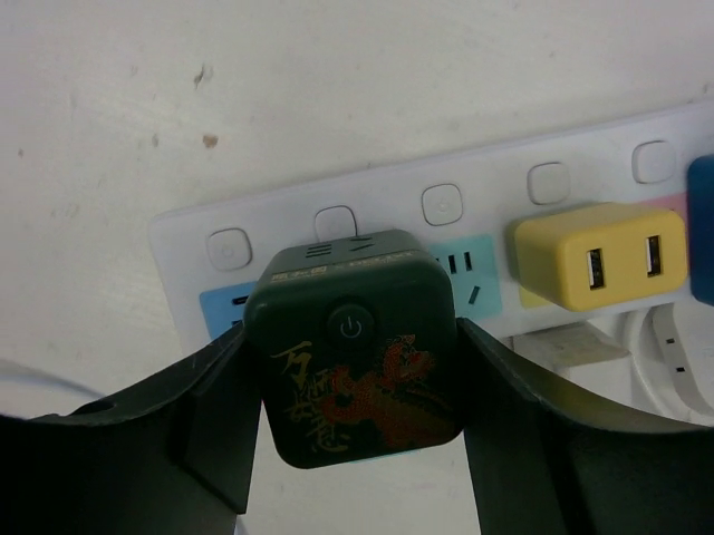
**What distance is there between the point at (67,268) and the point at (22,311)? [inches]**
roughly 1.2 inches

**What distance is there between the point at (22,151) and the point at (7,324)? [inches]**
roughly 3.2 inches

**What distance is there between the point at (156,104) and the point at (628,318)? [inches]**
roughly 8.9 inches

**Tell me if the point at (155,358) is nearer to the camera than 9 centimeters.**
no

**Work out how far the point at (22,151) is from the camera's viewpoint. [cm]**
roughly 18.9 centimeters

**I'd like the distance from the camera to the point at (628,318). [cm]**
roughly 19.2 centimeters

